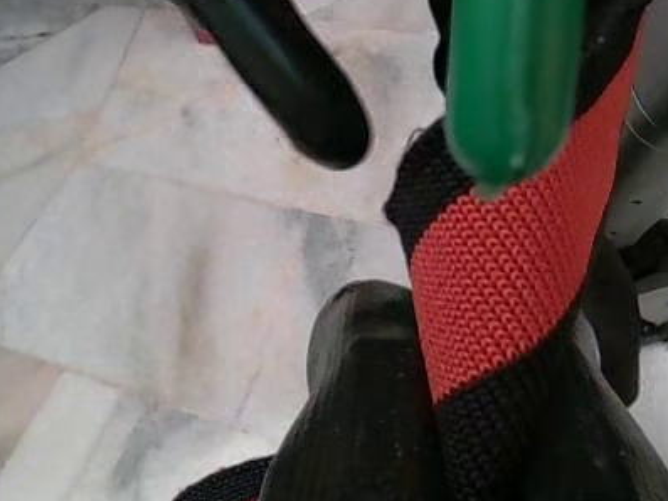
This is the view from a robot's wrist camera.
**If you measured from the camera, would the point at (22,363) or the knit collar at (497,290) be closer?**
The knit collar at (497,290).

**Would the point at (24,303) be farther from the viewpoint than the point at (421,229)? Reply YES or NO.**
YES.

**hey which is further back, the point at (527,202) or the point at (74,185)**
The point at (74,185).

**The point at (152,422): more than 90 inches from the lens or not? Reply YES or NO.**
NO.

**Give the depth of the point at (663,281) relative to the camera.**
18.0 inches.

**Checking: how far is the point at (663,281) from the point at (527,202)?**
17.8 inches.

